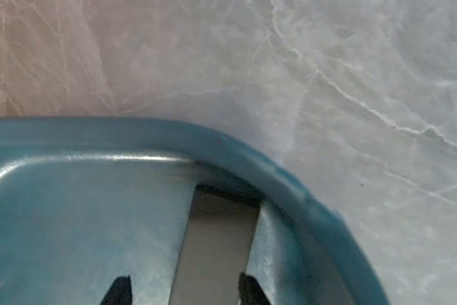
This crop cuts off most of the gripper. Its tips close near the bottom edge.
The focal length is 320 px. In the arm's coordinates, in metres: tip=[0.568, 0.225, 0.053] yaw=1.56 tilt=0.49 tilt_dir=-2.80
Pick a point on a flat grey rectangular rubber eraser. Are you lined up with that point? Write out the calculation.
Flat grey rectangular rubber eraser: pixel (213, 258)
Spot straight below the gripper: (197, 263)
Gap right in the picture ≈ 0.006 m
Gap up in the picture ≈ 0.002 m
Picture right, in the arm's axes = (cos(yaw), sin(yaw)) = (cos(1.56), sin(1.56)) = (0.011, 1.000)
Picture up, in the arm's axes = (-sin(yaw), cos(yaw)) = (-1.000, 0.011)
Move = gap right * picture right + gap up * picture up = 0.006 * (0.011, 1.000) + 0.002 * (-1.000, 0.011) = (-0.002, 0.006) m
New position = tip + move = (0.568, 0.225) + (-0.002, 0.006) = (0.566, 0.231) m
Distance to move = sqrt((-0.002)^2 + 0.006^2) = 0.006 m
Lined up (within 0.02 m)? 0.006 < 0.02, so yes
